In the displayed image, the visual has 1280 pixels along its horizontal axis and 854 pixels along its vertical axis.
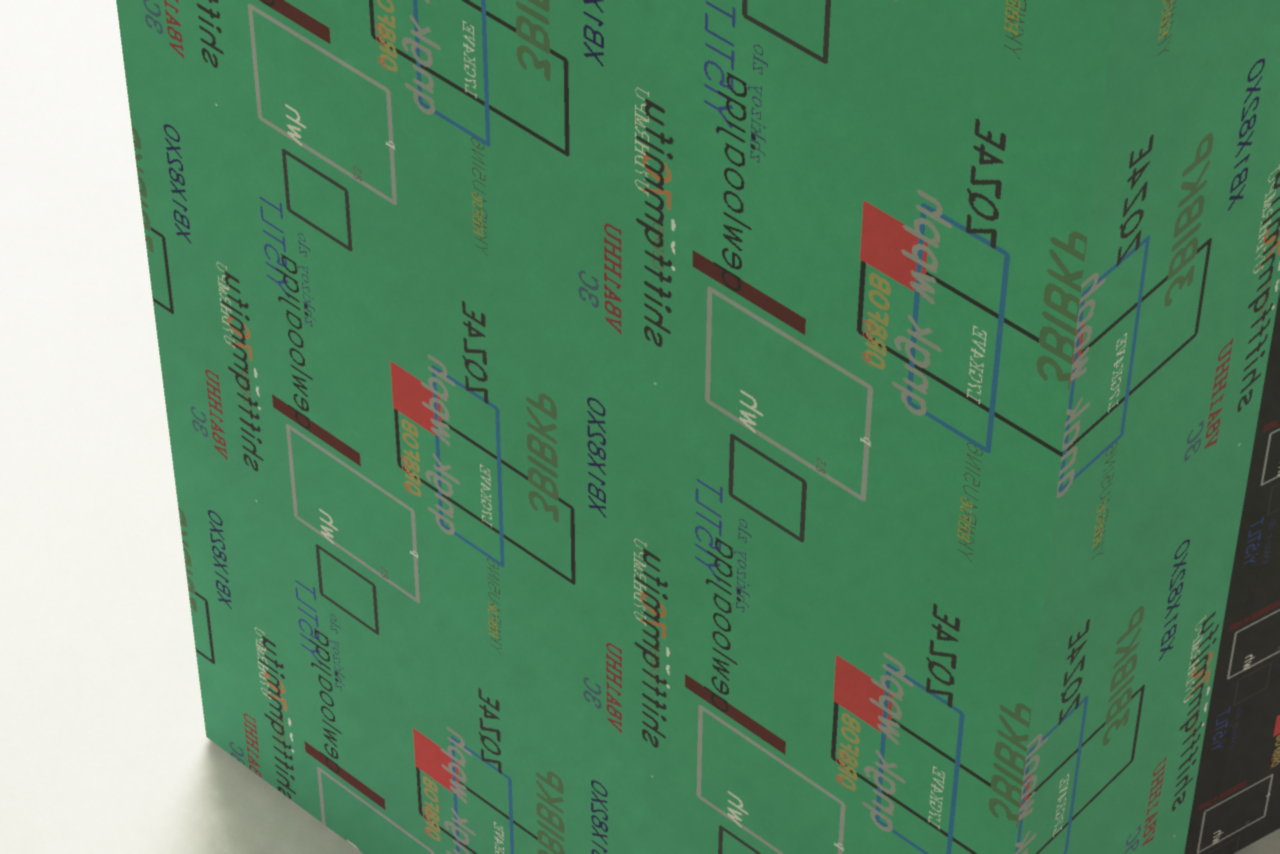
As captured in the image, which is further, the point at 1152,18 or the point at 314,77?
the point at 314,77

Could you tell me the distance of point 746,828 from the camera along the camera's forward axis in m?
0.650

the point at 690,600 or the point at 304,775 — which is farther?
the point at 304,775

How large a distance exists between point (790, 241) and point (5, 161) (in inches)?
15.25

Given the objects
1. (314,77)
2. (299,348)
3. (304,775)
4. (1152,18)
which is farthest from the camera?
(304,775)

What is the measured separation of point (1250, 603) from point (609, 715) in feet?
0.401

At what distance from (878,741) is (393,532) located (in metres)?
0.111

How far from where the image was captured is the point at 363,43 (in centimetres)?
59.6

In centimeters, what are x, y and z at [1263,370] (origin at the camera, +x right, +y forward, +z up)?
(9.2, 57.7, 0.8)

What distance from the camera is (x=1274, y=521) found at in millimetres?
686

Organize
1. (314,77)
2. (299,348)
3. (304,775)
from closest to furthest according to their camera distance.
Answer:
(314,77), (299,348), (304,775)

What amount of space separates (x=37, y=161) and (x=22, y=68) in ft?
0.109

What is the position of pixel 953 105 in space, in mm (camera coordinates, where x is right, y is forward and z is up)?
(41, 508, 42)

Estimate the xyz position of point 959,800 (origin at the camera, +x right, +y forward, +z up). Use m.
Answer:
(0.049, 0.600, -0.057)

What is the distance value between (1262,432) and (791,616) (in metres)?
0.106

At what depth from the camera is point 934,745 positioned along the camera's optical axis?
596mm

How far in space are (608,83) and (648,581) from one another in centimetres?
10.2

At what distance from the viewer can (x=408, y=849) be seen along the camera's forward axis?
74.4cm

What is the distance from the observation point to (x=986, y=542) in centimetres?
55.7

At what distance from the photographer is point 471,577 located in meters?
0.667

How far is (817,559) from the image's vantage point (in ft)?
1.935

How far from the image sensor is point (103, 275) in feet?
2.858
